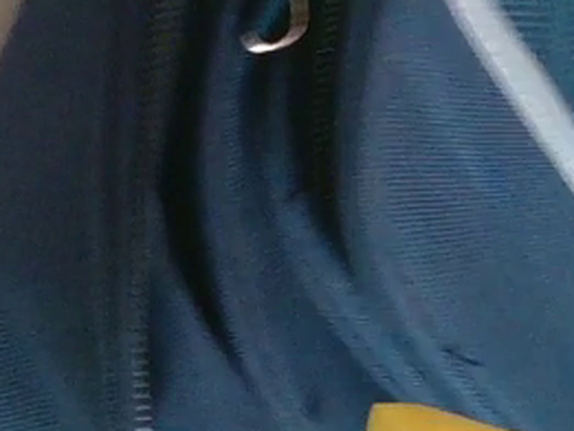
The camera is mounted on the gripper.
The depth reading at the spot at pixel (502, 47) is 17 cm.
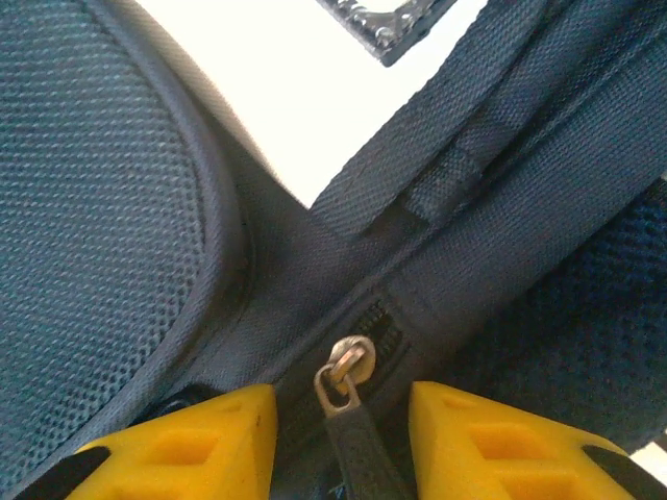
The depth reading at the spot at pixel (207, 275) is 8 cm.
